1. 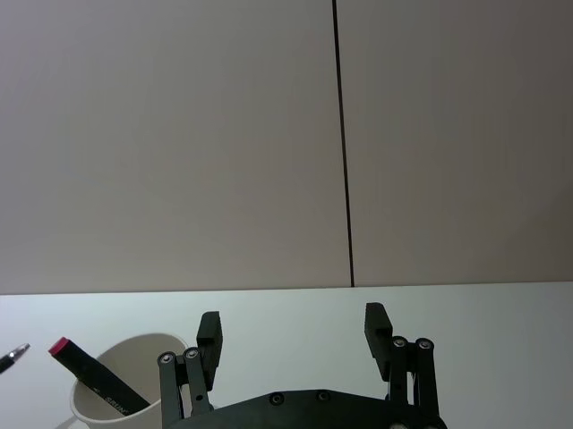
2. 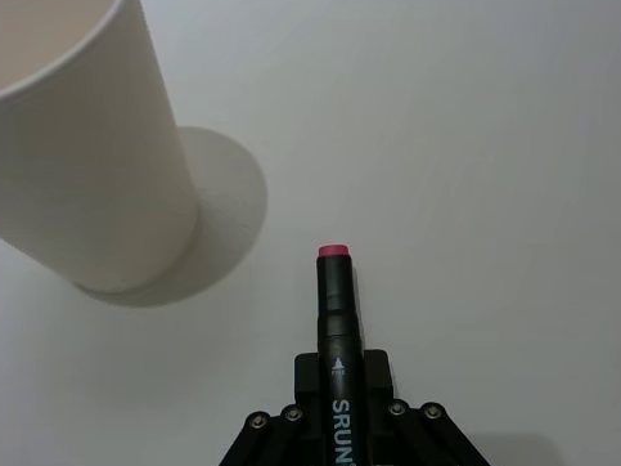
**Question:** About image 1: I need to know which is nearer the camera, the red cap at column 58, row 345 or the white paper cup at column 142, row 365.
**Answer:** Should be the red cap.

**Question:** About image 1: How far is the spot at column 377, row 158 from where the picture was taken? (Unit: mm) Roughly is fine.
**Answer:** I'd say 436 mm.

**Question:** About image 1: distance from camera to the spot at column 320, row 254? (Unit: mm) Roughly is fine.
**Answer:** Estimated at 507 mm.

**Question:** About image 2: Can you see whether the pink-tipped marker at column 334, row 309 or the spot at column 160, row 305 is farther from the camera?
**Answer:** The spot at column 160, row 305 is more distant.

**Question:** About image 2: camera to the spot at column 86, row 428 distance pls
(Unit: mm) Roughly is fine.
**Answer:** 196 mm.

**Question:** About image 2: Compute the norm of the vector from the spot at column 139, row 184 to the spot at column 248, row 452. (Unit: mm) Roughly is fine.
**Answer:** Around 89 mm, point to point.

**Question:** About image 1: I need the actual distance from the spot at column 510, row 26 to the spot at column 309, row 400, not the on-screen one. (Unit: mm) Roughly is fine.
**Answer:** About 414 mm apart.

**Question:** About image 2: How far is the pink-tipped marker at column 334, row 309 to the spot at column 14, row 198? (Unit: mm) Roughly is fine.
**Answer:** The distance is about 101 mm.

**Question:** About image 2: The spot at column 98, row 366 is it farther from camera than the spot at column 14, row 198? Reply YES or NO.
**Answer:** YES

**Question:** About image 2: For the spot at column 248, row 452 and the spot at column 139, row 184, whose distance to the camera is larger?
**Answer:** The spot at column 139, row 184, I'd say.

